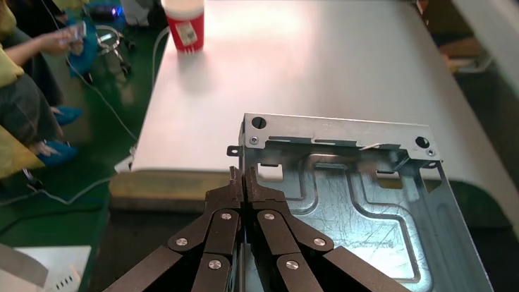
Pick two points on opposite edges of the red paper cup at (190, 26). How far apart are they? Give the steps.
Physical span ≈ 6.8 cm
Edges: (169, 26), (203, 26)
Span in the image = 203 − 169 = 34 px
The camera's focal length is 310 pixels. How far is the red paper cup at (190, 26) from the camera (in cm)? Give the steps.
Depth = focal length × physical span ÷ span in the image = 310 × 6.8 ÷ 34 = 62.0 cm
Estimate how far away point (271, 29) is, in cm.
68.4
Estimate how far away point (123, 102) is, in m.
1.746
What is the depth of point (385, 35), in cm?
63.4
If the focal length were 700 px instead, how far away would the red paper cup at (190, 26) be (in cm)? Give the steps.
Depth = focal length × physical span ÷ span in the image = 700 × 6.8 ÷ 34 = 140.0 cm
